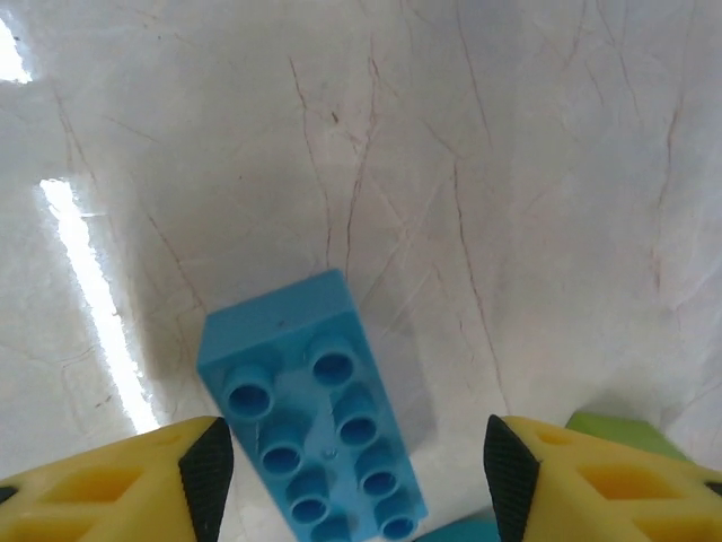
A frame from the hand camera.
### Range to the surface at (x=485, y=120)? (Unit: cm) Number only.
9.1

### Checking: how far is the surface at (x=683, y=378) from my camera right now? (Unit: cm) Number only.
13.5

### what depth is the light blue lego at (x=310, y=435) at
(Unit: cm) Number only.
8.8

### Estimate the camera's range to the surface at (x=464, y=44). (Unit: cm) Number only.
8.4

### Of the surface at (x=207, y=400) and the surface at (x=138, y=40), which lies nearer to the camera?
surface at (x=138, y=40)

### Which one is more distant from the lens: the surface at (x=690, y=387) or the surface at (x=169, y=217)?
surface at (x=690, y=387)

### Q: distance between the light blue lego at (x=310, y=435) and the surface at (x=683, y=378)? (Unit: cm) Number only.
11.9

